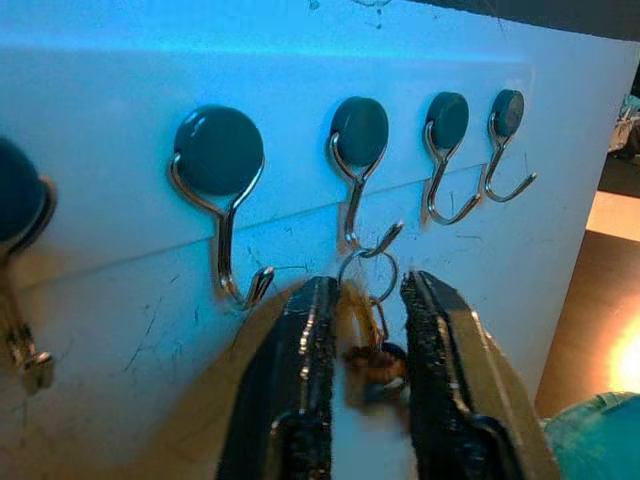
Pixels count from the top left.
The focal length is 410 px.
If I drew a straight line from point [398, 65] to the keys @ [368, 349], how long would it be (centimeters)? Tell me briefly.
That's roughly 8 cm.
If I drew a straight line from point [478, 346] to point [1, 299], how long would it be (centimeters)? Tell me briefly.
That's roughly 9 cm.
If I drew a straight line from point [149, 270] to point [183, 47], how long would it be (centimeters)? Tell me briefly.
That's roughly 5 cm.
If I drew a straight line from point [102, 401] to point [269, 43], how long would it be (centimeters)? Tell me briefly.
That's roughly 9 cm.
I'm trying to figure out how much farther back point [102, 401] is than point [1, 299]. Any idea (centimeters)? Tell me briefly.
About 2 cm.
How far away from the viewer does the keys @ [368, 349] sit (centimeters)? Tell me briefly.
Approximately 13 cm.
Estimate depth: point [183, 47]. (in centimeters) Tell me briefly.
Its depth is about 8 cm.
